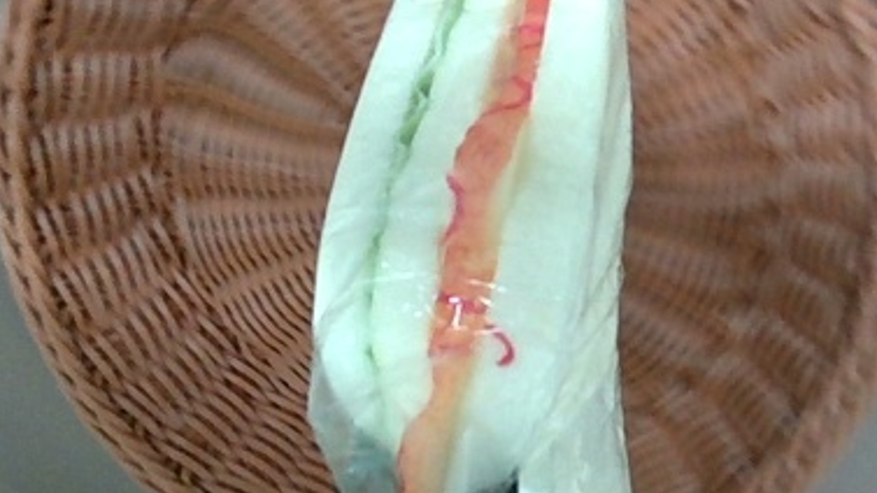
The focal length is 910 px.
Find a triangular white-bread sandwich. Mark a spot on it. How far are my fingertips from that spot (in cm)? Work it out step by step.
Where the fingertips would meet: at (441, 473), depth ≈ 16.3 cm
Triangular white-bread sandwich: at (468, 259), depth ≈ 14.8 cm
Forward = object depth - fingertip depth = 14.8 - 16.3 = -1.5 cm
Right of the fingertips ≈ 0.6 cm
Down from the fingertips ≈ -4.0 cm
Distance = √(forward² + right² + down²) = √((-1.5)² + 0.6² + (-4.0)²) = 4.3 cm
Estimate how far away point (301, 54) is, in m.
0.32
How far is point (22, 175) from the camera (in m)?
0.29
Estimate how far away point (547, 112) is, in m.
0.16
